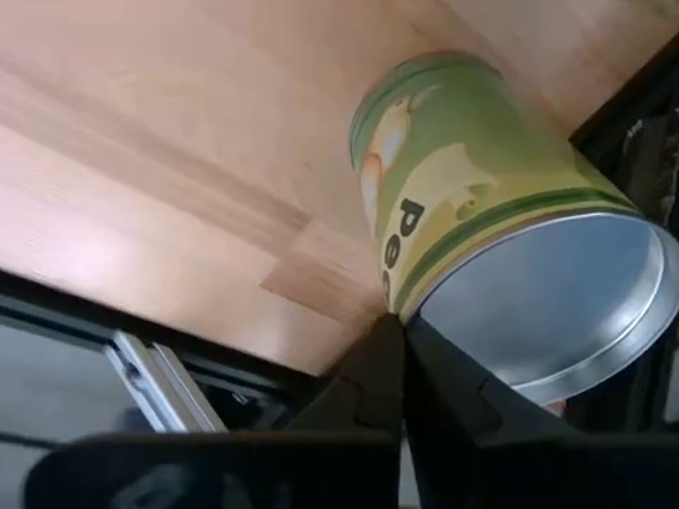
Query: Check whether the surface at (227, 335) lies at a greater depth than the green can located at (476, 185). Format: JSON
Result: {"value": true}
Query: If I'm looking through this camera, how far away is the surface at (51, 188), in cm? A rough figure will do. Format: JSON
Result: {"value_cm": 17}
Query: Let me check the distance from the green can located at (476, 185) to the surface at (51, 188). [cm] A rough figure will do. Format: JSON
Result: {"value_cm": 16}
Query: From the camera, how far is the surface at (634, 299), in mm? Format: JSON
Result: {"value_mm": 121}
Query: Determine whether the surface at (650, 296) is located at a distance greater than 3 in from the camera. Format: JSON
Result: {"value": true}
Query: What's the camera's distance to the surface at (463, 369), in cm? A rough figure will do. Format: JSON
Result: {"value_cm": 7}
